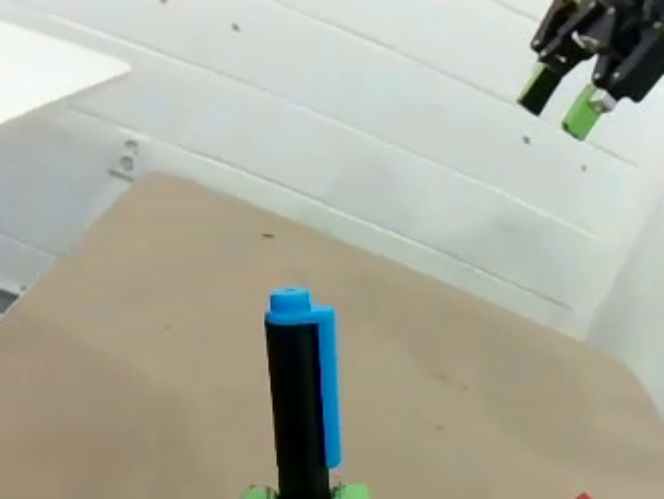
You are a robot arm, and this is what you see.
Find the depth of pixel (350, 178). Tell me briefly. Depth: 1.69 m.
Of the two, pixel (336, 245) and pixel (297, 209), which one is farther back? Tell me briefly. Pixel (297, 209) sits farther back.
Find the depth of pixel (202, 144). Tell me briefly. About 1.67 m.
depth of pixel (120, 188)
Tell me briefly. Somewhere near 1.73 m.
